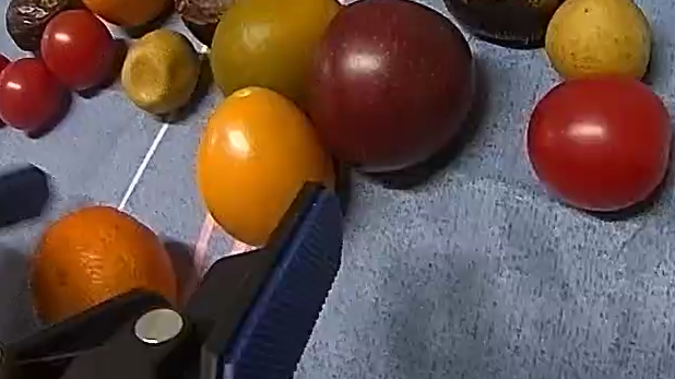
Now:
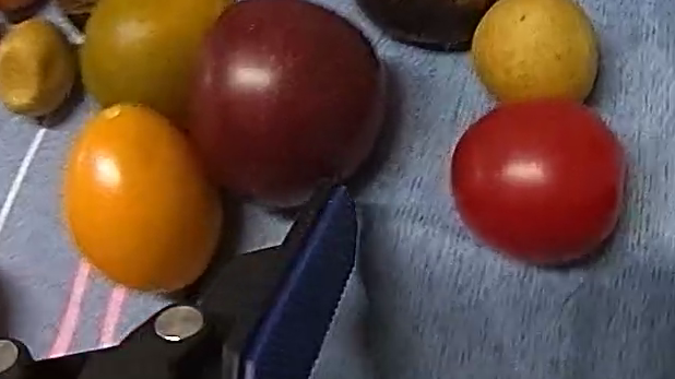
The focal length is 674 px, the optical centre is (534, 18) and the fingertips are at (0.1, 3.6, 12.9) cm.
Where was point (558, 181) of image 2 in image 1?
[617, 140]
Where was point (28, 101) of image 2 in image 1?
[157, 98]
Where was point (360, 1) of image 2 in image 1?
[453, 6]
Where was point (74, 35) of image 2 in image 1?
[197, 44]
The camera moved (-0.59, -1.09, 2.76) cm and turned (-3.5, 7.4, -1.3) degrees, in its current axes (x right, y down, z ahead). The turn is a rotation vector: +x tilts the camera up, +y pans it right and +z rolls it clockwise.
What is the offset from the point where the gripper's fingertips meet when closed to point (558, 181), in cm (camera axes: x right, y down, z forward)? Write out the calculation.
In image 1: (617, 140)
Lens distortion: small
With the camera's turn undone = (617, 140) rotated by (3.5, -7.4, 1.3) degrees = (527, 98)
Shift in y = 98 - 181 = -83 px
Pixels from centre = 98 - 18 = 80 px
Depth = (focal length · move down - pixels from centre · move ahead) / shift = (674 · (-1.09) - 80 · 2.76) / (-83) = (-734.66 - 220.8) / (-83) = -955.46 / (-83) = 11.5 cm
Right of the camera = (x - centre x) · depth / focal length = (558 - 534) · 11.5 / 674 = 0.4 cm
Down from the camera = (y - centre y) · depth / focal length = (181 - 18) · 11.5 / 674 = 2.8 cm
Offset = (right, down, depth) - fingertips = (0.4, 2.8, 11.5) - (0.1, 3.6, 12.9) = (0.3, -0.8, -1.4) cm
Between the fingers? maybe
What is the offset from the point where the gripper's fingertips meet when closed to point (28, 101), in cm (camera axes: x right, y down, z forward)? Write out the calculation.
In image 1: (157, 98)
Lens distortion: too large to triangulate
Estimated depth ≈ 14.2 cm
Right of the camera ≈ -13.5 cm
Down from the camera ≈ 2.2 cm
Offset = (right, down, depth) - fingertips = (-13.5, 2.2, 14.2) - (0.1, 3.6, 12.9) = (-13.6, -1.4, 1.3) cm
Between the fingers? no
